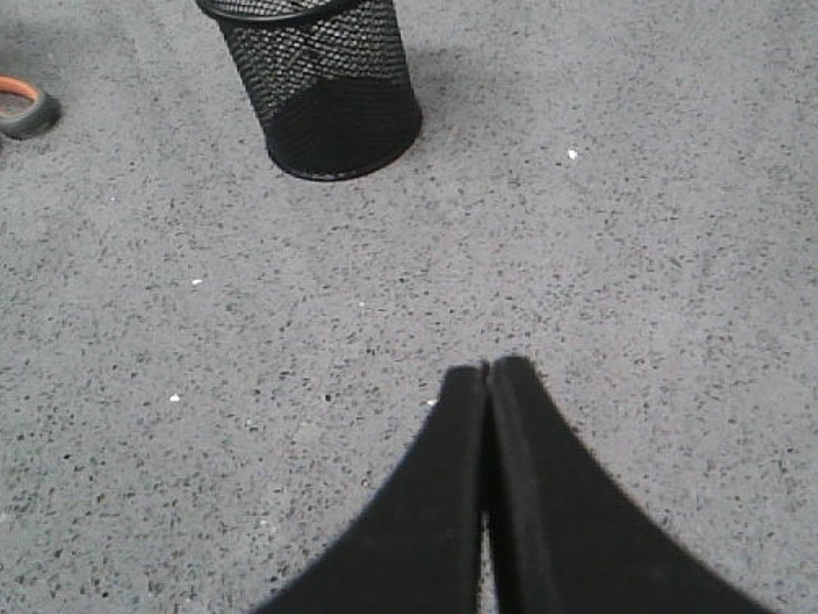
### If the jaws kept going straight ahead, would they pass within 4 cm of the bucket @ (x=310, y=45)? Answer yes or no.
no

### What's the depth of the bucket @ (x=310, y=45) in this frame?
33.5 cm

